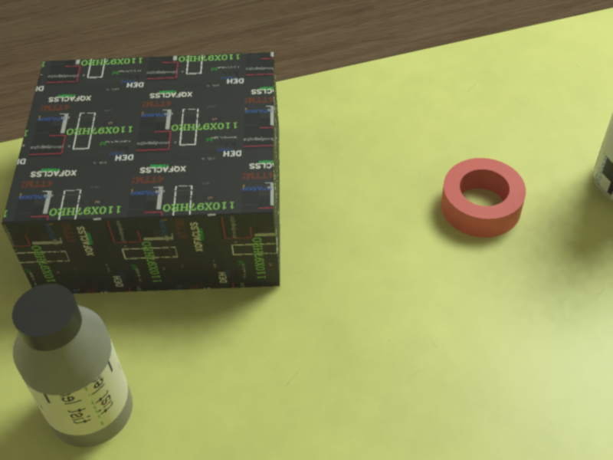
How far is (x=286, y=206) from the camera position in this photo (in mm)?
578

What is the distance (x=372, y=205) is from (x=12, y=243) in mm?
229

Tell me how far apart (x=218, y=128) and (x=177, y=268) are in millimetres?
88

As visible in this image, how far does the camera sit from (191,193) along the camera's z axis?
492 mm

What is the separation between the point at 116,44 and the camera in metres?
2.00

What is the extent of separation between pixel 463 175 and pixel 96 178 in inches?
9.17

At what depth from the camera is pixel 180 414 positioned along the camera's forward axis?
0.48m

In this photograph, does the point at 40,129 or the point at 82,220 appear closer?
the point at 82,220

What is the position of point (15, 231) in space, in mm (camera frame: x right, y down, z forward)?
(-164, 1, 489)

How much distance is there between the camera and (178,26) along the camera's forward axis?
2.03 m

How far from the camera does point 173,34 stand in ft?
6.61

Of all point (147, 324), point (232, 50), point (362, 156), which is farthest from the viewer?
point (232, 50)

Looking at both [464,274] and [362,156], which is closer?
[464,274]

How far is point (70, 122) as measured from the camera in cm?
53.2

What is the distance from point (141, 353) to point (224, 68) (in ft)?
0.62

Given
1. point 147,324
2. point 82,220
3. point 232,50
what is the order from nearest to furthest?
point 82,220, point 147,324, point 232,50

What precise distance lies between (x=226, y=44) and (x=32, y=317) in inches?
64.95

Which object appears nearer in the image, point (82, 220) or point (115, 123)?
point (82, 220)

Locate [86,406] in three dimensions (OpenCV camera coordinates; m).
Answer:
(-0.113, 0.090, 0.441)

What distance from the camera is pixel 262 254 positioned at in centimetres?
51.0

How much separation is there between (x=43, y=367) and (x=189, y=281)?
13.2cm

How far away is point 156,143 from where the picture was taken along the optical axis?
1.699 ft

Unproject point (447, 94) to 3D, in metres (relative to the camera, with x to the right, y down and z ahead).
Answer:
(0.104, -0.101, 0.642)
